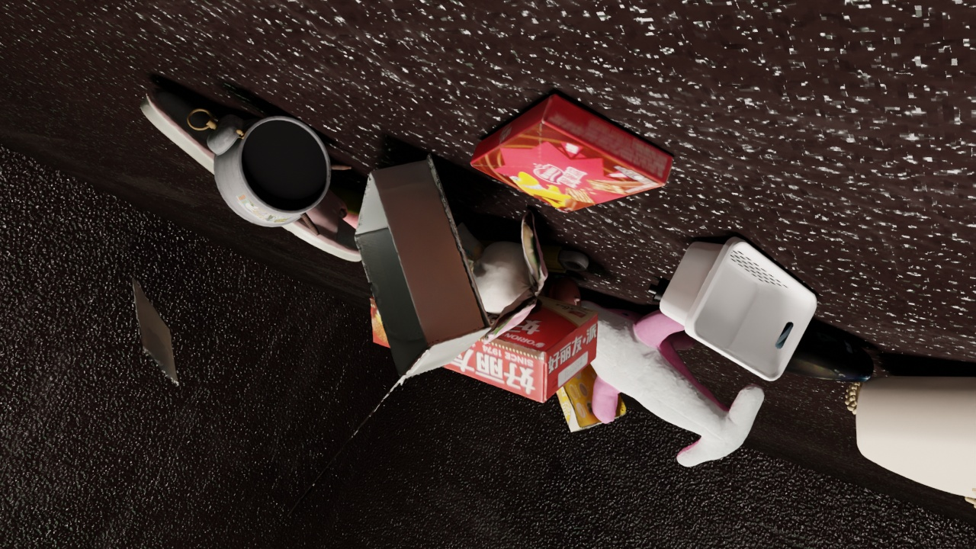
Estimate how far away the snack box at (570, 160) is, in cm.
47.2
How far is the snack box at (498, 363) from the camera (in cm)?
77.1
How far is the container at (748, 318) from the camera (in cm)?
56.0
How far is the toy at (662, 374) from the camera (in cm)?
88.8
